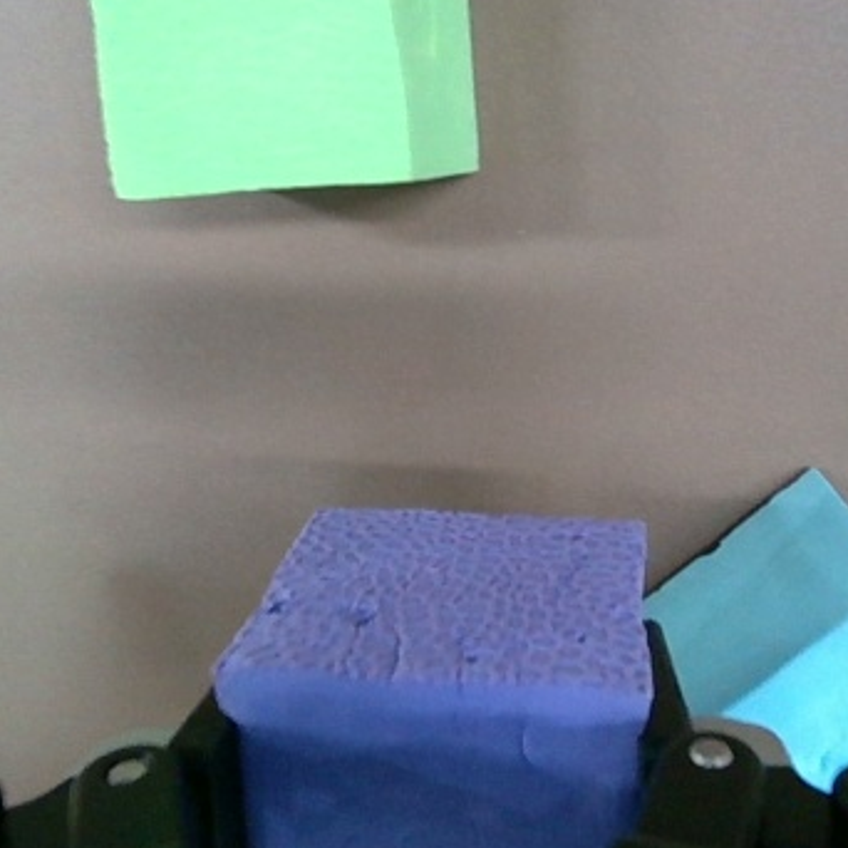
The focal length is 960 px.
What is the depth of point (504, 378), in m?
0.243
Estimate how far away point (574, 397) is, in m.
0.241
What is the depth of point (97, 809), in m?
0.106
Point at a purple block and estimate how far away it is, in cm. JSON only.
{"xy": [432, 683], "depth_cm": 12.9}
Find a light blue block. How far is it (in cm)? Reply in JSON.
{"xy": [802, 633], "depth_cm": 18.4}
